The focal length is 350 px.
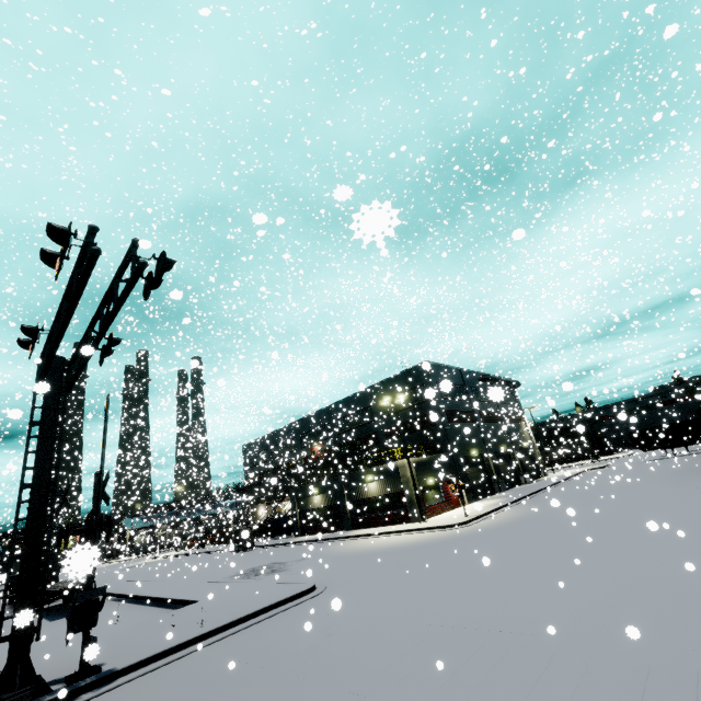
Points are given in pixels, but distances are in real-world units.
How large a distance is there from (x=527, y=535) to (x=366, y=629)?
34.7 ft

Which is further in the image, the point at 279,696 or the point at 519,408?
the point at 519,408

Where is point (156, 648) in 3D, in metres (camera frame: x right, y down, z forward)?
(-5.72, 8.78, 10.31)

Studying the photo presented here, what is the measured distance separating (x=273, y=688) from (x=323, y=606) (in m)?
5.23

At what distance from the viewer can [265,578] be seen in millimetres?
19188

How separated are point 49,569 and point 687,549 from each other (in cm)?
4357

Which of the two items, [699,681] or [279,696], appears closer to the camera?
[699,681]

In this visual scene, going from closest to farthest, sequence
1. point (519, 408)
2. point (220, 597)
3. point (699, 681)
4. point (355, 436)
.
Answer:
point (699, 681), point (220, 597), point (355, 436), point (519, 408)

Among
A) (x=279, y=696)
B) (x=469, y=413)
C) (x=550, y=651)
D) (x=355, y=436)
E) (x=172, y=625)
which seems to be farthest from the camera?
(x=355, y=436)

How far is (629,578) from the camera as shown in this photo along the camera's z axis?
28.9 ft

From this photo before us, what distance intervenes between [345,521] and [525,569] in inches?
967

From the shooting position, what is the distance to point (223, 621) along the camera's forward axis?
1151 centimetres

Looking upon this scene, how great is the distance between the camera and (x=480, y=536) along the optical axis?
60.2 feet

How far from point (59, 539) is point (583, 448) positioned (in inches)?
3512

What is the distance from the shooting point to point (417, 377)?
39.5 metres

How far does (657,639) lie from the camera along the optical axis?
6031 mm

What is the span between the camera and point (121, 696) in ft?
27.2

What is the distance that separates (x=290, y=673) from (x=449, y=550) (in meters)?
10.9

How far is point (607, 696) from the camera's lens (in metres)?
4.93

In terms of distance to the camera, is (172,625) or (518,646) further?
(172,625)

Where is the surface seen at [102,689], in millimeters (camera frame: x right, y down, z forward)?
(-6166, 8425, 8711)

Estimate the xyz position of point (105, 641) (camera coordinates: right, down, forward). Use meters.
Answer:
(-8.62, 10.24, 12.34)

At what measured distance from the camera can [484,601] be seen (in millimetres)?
9320
